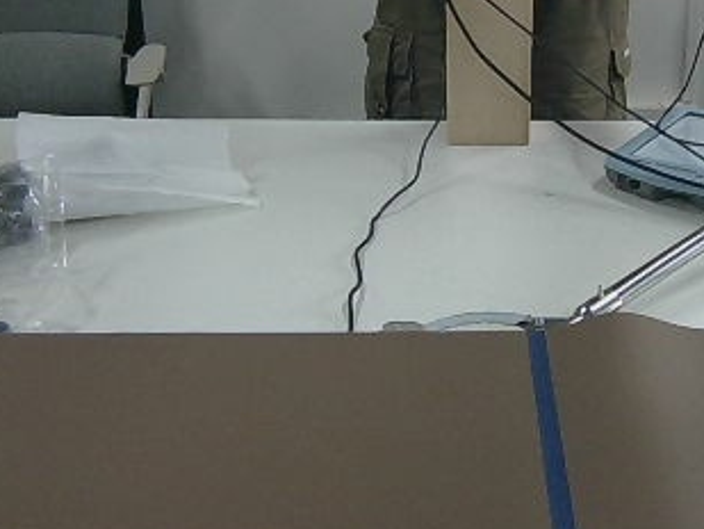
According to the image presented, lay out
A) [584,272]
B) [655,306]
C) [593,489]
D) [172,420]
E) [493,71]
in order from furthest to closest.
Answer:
[493,71], [584,272], [655,306], [172,420], [593,489]

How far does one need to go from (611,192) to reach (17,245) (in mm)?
550

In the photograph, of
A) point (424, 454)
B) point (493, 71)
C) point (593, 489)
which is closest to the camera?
point (593, 489)

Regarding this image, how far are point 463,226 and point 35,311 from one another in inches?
14.69

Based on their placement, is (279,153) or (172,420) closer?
(172,420)

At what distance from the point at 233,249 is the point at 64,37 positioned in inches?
54.40

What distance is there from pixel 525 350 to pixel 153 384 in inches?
7.70

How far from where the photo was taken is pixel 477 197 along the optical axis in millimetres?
1054

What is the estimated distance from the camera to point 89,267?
3.083 ft

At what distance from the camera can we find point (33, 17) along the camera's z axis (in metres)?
2.18

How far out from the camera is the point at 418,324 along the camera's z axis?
794 mm

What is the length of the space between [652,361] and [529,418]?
84 mm

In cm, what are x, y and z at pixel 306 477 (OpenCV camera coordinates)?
(-1.9, 9.5, 49.4)

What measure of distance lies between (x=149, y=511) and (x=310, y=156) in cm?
72.7

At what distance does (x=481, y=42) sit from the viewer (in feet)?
3.69

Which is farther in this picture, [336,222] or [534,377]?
[336,222]

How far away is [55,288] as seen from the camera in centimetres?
89.9

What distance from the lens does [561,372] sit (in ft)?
1.82

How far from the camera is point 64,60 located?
7.099 feet

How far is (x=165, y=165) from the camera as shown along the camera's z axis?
3.459 ft

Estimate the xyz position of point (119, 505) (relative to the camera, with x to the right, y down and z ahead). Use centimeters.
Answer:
(-9.9, 10.3, 48.7)

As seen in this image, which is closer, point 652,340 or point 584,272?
point 652,340

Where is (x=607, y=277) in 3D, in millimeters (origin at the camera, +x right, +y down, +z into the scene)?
(215, 12, 883)
